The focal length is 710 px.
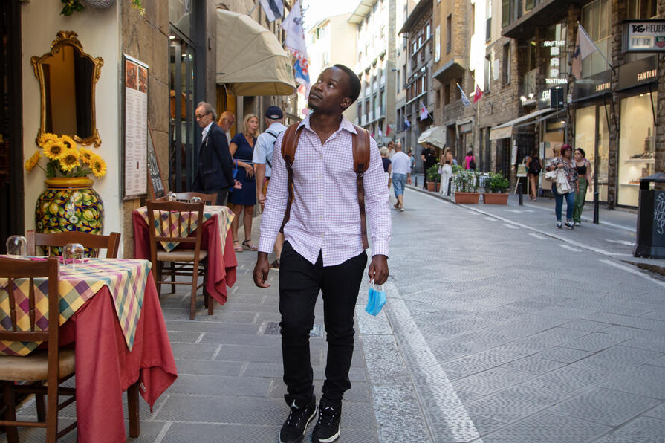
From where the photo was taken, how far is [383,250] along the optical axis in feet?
10.9

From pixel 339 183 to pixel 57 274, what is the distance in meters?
1.29

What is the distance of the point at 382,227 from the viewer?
3335 millimetres

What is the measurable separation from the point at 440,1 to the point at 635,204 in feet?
85.8

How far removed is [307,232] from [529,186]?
2285 centimetres

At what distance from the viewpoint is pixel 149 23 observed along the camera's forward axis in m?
7.69

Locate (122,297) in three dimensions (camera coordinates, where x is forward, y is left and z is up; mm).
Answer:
(3032, 893, -325)

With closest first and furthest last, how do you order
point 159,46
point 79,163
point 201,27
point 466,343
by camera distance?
1. point 466,343
2. point 79,163
3. point 159,46
4. point 201,27

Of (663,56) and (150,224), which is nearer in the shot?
(150,224)

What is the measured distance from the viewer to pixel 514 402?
13.1 ft

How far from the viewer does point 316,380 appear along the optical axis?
422cm

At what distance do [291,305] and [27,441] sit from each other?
142 centimetres

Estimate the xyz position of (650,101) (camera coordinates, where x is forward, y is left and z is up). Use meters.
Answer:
(17.63, -7.90, 2.98)

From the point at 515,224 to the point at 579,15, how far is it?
10.6 metres

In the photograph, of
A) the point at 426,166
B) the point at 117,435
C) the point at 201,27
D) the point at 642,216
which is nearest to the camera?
the point at 117,435

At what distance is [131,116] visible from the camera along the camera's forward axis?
7071 mm

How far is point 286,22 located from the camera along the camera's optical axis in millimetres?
17014

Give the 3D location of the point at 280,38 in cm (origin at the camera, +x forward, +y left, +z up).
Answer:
(2956, 216, 762)

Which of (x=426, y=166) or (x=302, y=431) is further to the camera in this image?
(x=426, y=166)

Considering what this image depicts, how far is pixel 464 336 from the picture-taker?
5.47m

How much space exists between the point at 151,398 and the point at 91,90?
4120 mm

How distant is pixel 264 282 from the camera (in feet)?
11.4
